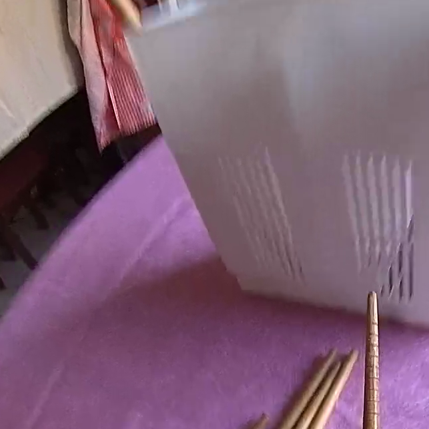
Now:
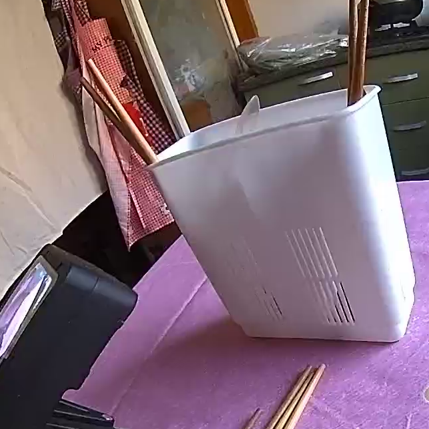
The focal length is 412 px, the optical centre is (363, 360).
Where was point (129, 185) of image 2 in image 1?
[107, 78]
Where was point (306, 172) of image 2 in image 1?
[420, 69]
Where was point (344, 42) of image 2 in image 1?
out of view
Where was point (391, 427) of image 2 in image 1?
out of view
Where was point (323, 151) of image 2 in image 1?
out of view
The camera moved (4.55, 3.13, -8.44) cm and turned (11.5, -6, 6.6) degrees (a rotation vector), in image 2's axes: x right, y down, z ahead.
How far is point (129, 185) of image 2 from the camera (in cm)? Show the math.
Match in image 1: (107, 78)
Lens distortion: too large to triangulate
Estimated depth ≈ 103.9 cm
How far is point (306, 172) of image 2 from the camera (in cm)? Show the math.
Match in image 1: (420, 69)
Lens distortion: too large to triangulate
Estimated depth ≈ 18.8 cm
